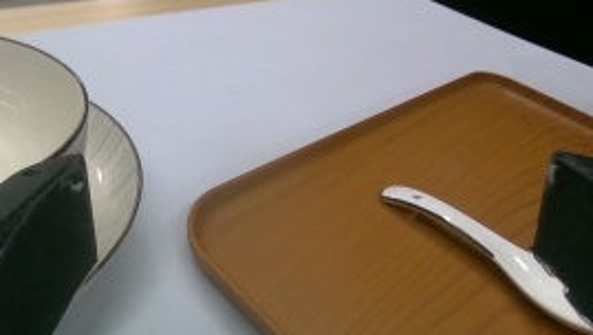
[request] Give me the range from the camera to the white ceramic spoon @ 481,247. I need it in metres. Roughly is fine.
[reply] 0.25 m
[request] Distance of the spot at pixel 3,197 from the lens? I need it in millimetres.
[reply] 69 mm
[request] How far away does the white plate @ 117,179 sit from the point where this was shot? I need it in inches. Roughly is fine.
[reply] 9 in
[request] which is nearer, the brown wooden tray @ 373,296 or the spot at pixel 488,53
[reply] The brown wooden tray @ 373,296
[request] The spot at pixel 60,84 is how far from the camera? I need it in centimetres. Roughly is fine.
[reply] 19 cm
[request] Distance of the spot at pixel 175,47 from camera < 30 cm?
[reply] No
